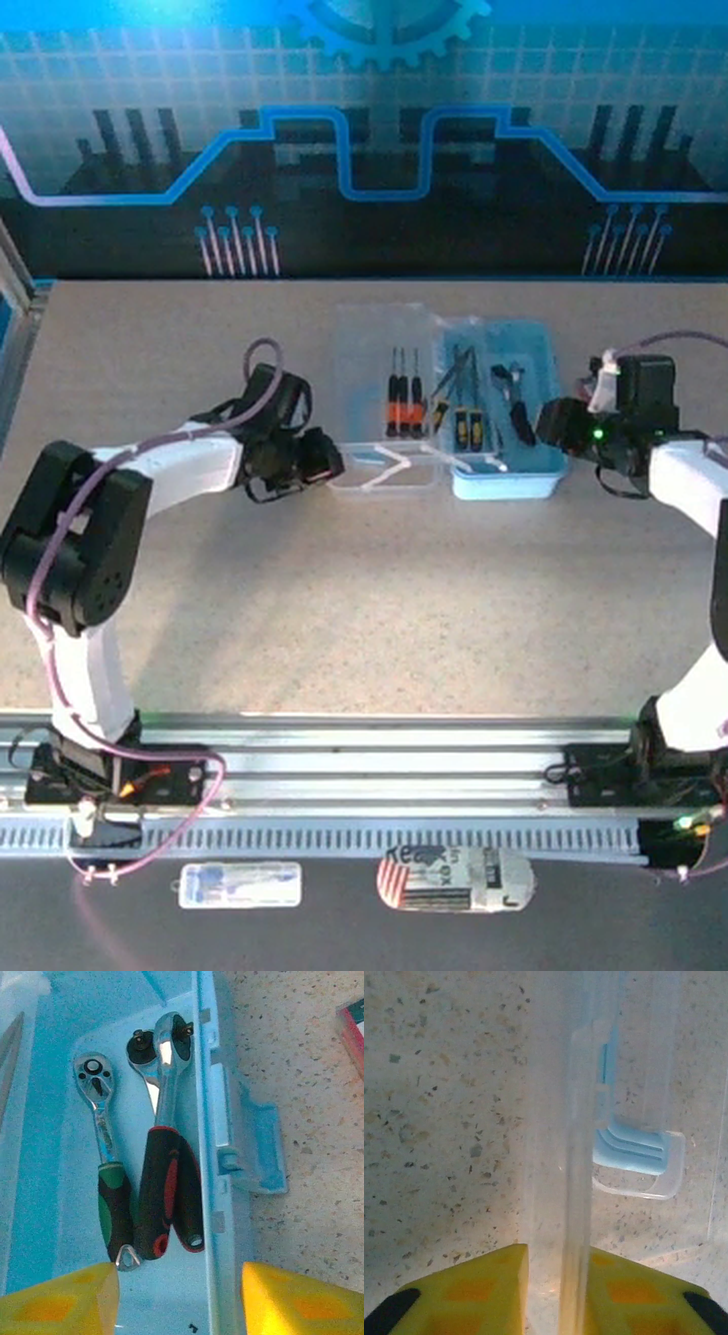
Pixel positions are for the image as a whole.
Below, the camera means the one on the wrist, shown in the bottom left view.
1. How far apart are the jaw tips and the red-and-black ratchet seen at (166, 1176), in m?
0.066 m.
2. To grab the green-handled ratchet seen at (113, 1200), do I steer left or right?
Left.
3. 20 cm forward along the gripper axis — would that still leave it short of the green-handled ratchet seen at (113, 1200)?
No.
